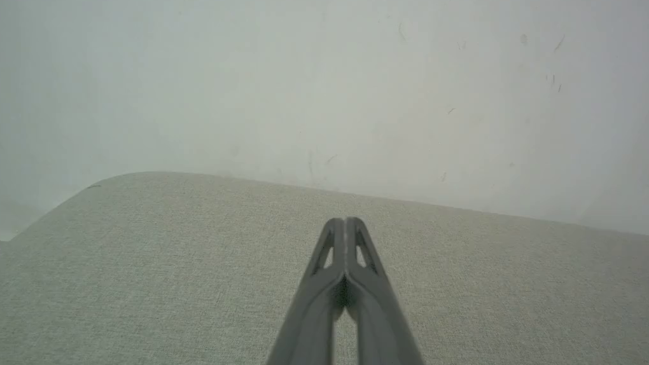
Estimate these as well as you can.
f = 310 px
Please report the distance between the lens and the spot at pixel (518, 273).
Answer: 0.321 m
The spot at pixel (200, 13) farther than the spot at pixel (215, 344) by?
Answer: 0.278 m
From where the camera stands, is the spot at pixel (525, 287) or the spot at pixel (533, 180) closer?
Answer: the spot at pixel (525, 287)
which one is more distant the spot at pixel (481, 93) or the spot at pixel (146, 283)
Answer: the spot at pixel (481, 93)
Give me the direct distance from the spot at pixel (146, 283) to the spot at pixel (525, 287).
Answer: 0.351 m
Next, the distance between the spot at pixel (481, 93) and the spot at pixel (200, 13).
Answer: 0.480 m
